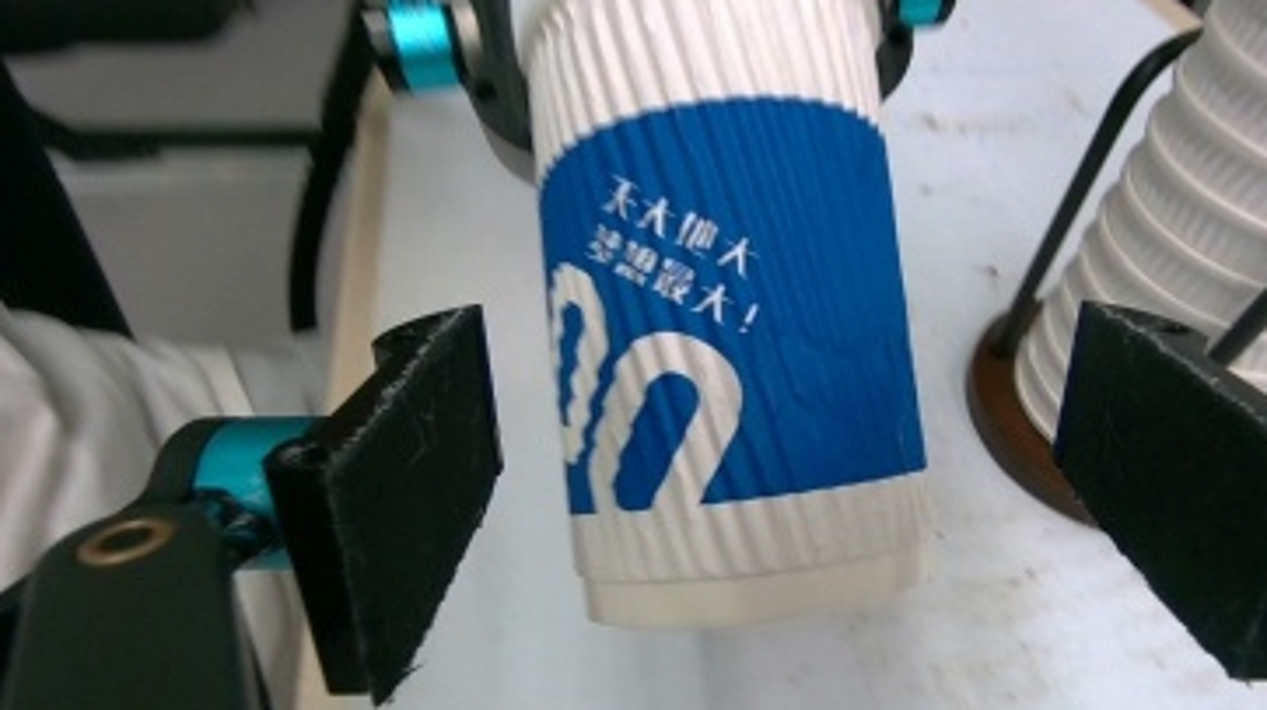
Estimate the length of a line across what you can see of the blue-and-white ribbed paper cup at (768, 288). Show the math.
Actual size ≈ 5.1 cm
Endpoints: (549, 310), (898, 275)
Apparent size = √((898 − 549)² + (310 − 275)²) = 351 px
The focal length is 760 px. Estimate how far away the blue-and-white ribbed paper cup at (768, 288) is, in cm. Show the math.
Depth = focal length × actual size / apparent size = 760 × 5.1 / 351 = 11.0 cm
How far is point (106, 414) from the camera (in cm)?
27.5
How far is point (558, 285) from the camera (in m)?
0.11
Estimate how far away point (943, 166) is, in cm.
38.8
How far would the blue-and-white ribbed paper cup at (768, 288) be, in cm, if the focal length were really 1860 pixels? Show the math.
Depth = focal length × actual size / apparent size = 1860 × 5.1 / 351 = 27.0 cm
